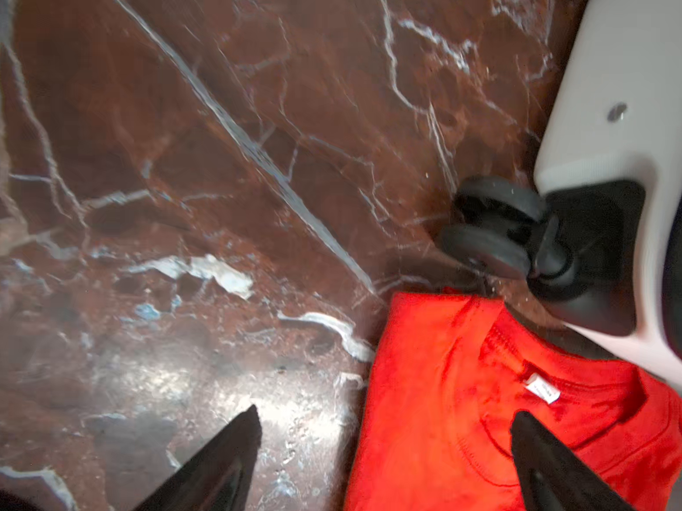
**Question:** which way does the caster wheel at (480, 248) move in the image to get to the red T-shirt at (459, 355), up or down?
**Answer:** down

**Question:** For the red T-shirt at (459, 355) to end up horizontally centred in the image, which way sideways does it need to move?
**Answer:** left

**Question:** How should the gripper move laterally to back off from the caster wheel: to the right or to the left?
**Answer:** left

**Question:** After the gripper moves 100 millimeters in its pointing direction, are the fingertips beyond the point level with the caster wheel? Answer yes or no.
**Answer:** yes

